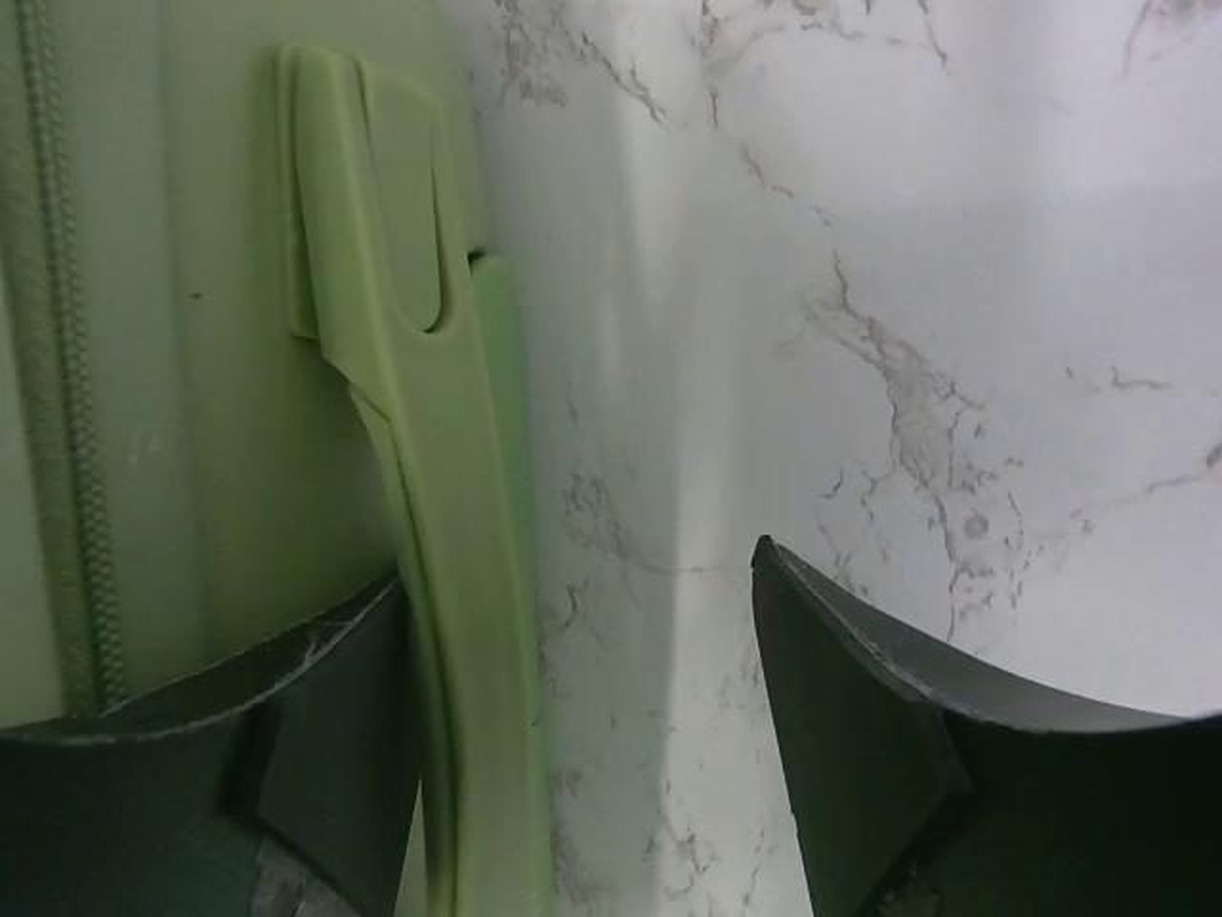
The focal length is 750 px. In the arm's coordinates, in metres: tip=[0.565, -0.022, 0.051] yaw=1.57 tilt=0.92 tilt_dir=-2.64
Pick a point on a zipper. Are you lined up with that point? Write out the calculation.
Zipper: at (90, 640)
Spot straight below the gripper: (676, 535)
Error right in the image ~ -0.018 m
Error up in the image ~ 0.006 m, after correcting for the viewing angle (in raw pixels, the point is below the landing spot)
Image right, in the arm's axes = (cos(yaw), sin(yaw)) = (cos(1.57), sin(1.57)) = (0.001, 1.000)
Image up, in the arm's axes = (-sin(yaw), cos(yaw)) = (-1.000, 0.001)
Move = error right * image right + error up * image up = -0.018 * (0.001, 1.000) + 0.006 * (-1.000, 0.001) = (-0.006, -0.018) m
New position = tip + move = (0.565, -0.022) + (-0.006, -0.018) = (0.559, -0.040) m
Distance to move = sqrt((-0.006)**2 + (-0.018)**2) = 0.019 m
Lined up (within 0.02 m)? 0.019 < 0.02, so yes
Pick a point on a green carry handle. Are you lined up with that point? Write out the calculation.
Green carry handle: at (388, 295)
Spot straight below the gripper: (676, 535)
Error right in the image ~ -0.012 m
Error up in the image ~ 0.050 m
Image right, in the arm's axes = (cos(yaw), sin(yaw)) = (cos(1.57), sin(1.57)) = (0.001, 1.000)
Image up, in the arm's axes = (-sin(yaw), cos(yaw)) = (-1.000, 0.001)
Move = error right * image right + error up * image up = -0.012 * (0.001, 1.000) + 0.050 * (-1.000, 0.001) = (-0.050, -0.012) m
New position = tip + move = (0.565, -0.022) + (-0.050, -0.012) = (0.515, -0.034) m
Distance to move = sqrt((-0.050)**2 + (-0.012)**2) = 0.051 m
Lined up (within 0.02 m)? 0.051 >= 0.02, so no
